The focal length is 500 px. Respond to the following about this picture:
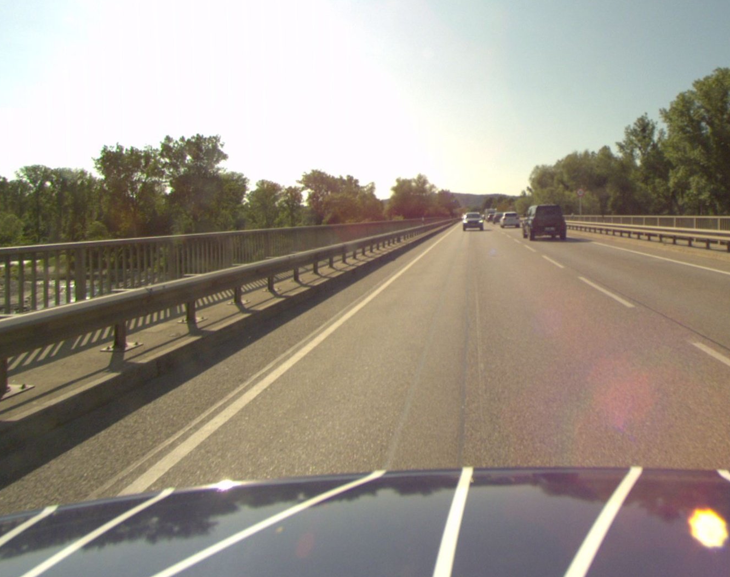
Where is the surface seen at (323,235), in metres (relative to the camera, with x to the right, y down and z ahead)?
(-1.19, -1.75, 16.73)

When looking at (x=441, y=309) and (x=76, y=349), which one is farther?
(x=441, y=309)

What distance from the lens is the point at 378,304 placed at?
31.7ft

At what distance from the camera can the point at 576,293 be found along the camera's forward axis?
9.22 m

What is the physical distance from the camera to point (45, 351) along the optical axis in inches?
186

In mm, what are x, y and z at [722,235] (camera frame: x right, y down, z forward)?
(10146, -1371, 12397)

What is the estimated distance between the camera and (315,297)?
10.3m

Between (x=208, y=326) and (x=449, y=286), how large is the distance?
18.0 feet

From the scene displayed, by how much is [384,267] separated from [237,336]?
9220 mm

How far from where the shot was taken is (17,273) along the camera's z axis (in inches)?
248

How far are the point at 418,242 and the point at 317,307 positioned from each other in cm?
1913

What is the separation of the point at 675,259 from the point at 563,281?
5.28 metres

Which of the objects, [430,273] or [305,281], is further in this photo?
[430,273]

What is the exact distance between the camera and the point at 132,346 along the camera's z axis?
671 cm

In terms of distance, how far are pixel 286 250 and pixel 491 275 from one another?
17.6 ft

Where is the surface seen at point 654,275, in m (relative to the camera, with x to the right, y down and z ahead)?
(6.78, -0.21, 10.62)

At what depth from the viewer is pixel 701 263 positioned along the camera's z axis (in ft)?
39.9

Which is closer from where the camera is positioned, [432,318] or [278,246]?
[432,318]

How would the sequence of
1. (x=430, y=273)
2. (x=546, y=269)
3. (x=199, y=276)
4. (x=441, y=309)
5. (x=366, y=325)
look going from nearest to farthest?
(x=366, y=325), (x=441, y=309), (x=199, y=276), (x=546, y=269), (x=430, y=273)

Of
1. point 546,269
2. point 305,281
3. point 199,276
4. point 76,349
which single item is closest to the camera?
point 76,349

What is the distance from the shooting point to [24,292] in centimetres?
636

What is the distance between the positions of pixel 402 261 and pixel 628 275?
8.61 m

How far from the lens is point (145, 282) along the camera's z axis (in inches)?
325
